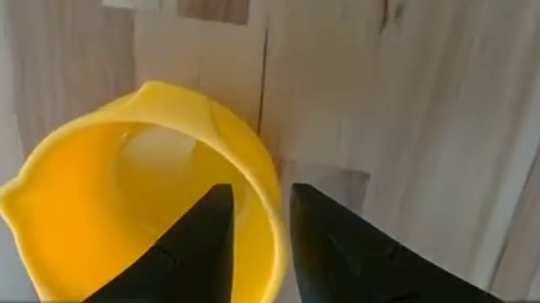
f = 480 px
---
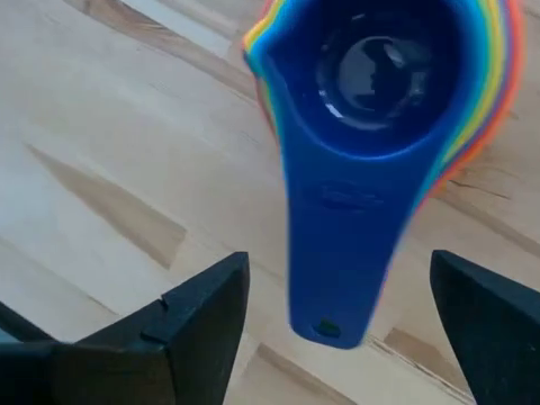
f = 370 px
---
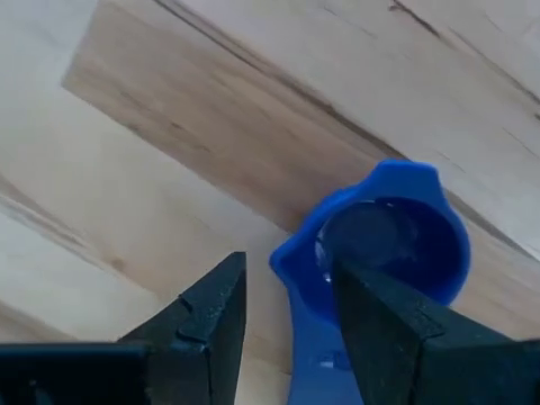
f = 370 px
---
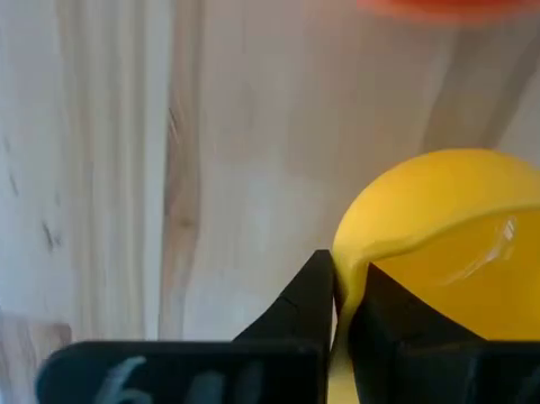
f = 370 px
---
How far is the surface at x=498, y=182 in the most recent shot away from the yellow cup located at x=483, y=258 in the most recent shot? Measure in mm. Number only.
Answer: 39
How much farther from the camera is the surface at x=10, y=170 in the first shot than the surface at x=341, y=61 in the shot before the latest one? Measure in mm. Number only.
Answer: 52
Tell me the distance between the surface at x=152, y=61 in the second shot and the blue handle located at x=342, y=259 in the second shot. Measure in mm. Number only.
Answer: 152
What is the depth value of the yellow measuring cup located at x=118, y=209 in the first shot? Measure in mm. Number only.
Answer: 157
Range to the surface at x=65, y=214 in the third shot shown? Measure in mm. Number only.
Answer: 128
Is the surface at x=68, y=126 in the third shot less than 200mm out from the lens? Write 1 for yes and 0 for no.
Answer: 1
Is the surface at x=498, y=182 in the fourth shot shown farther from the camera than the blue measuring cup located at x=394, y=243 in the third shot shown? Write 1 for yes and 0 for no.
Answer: 0
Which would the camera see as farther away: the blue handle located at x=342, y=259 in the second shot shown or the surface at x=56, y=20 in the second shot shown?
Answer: surface at x=56, y=20 in the second shot shown
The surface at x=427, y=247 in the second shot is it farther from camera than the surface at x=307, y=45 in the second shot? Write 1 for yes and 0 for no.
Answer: 1
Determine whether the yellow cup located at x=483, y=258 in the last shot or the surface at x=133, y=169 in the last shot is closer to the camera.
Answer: yellow cup located at x=483, y=258 in the last shot
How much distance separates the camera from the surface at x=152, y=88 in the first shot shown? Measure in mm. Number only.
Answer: 138
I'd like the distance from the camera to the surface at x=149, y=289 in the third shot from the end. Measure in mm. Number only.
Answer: 240
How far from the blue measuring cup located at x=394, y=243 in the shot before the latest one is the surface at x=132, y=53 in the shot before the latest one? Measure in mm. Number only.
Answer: 105
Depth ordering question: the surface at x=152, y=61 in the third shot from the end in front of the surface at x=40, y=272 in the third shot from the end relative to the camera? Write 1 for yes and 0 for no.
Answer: 1
